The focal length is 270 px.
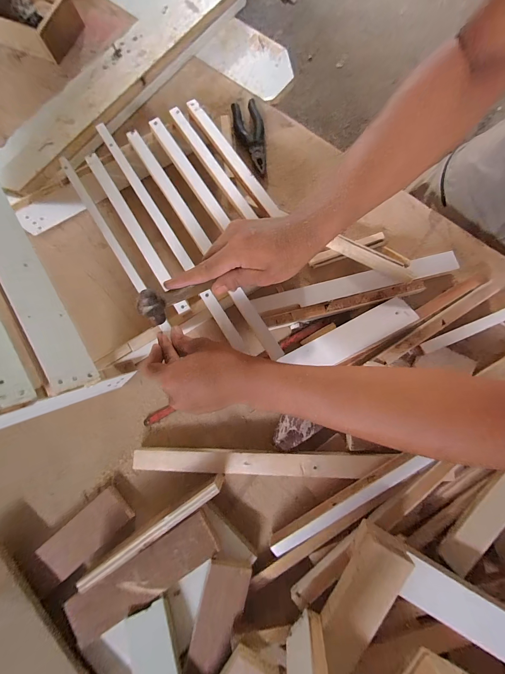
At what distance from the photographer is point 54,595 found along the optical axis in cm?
33.1

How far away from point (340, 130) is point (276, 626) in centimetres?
180.7

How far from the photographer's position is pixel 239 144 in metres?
0.462

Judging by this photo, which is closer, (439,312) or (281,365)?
(281,365)

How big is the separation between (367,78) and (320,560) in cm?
200.5

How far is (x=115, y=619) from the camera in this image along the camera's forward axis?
0.317 metres

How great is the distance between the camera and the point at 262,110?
484 millimetres

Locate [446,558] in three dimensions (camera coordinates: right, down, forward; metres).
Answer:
(0.231, 0.264, 0.319)

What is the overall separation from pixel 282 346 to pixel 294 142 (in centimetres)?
36.6

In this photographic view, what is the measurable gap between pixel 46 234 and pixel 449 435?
616 millimetres

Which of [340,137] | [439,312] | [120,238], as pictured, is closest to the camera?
[439,312]

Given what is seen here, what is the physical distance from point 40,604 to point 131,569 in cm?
11.8

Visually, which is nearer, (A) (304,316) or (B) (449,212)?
(A) (304,316)

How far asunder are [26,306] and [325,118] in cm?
166.0

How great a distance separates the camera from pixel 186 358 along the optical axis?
29.3 cm

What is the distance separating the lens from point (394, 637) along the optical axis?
1.049 feet

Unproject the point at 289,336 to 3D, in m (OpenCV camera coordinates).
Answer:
(0.056, 0.000, 0.410)

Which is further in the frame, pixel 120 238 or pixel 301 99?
pixel 301 99

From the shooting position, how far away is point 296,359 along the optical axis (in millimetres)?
383

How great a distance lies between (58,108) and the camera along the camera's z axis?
1.491ft

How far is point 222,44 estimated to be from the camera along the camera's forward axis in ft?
1.680

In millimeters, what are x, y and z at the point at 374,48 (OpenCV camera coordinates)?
(646, -1524, 1415)

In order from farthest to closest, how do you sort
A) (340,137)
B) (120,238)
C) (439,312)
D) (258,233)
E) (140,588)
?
(340,137)
(120,238)
(439,312)
(140,588)
(258,233)
